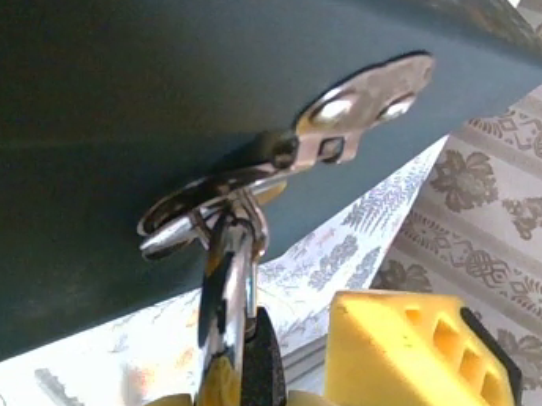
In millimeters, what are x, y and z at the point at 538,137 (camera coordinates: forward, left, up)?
(622, -261, 64)

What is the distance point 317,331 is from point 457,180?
0.22 metres

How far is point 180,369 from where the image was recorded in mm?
410

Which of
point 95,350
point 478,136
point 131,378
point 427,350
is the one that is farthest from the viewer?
point 478,136

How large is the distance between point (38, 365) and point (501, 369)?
20.8cm

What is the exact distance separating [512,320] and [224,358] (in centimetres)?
63.6

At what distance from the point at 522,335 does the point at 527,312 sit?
2.6cm

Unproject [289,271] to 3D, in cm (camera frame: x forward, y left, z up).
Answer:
(46.7, -1.3, -5.2)

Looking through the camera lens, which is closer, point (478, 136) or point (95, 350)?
point (95, 350)

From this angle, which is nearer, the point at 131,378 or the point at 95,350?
the point at 95,350

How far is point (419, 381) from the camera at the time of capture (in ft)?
0.56

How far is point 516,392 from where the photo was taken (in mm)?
184

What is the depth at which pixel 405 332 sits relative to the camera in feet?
0.53

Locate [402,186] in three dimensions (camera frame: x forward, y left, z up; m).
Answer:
(0.575, -0.120, 0.015)

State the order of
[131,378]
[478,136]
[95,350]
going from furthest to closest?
[478,136] > [131,378] > [95,350]

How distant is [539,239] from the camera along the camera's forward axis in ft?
2.06

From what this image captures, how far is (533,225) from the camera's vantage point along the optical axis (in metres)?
0.63

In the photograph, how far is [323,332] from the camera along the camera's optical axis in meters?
0.62

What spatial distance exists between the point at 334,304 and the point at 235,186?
81 millimetres

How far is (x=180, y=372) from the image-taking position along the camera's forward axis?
412 mm

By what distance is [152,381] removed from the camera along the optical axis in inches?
15.24

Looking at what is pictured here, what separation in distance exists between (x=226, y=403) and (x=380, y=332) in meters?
0.10
